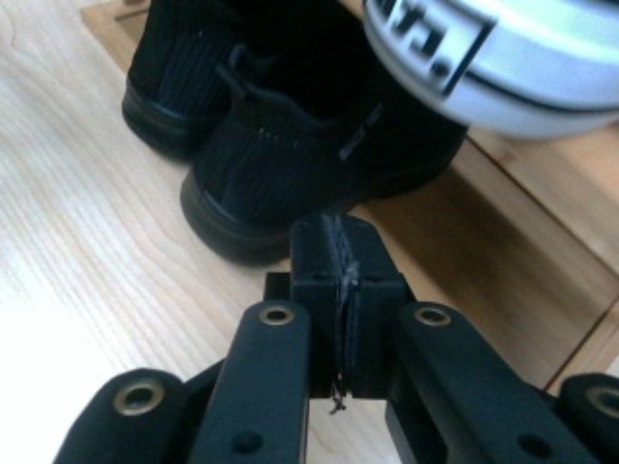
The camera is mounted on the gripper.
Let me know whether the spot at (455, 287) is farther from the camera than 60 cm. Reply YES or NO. NO
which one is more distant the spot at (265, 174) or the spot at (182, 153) My answer is the spot at (182, 153).
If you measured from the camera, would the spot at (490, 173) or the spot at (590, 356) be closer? The spot at (590, 356) sits closer.
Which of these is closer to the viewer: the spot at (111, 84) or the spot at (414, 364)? The nearer one is the spot at (414, 364).
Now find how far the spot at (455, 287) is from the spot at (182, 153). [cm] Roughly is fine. Just about 21 cm.
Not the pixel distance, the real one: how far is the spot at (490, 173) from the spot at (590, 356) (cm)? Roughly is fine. Straight line: 16 cm.
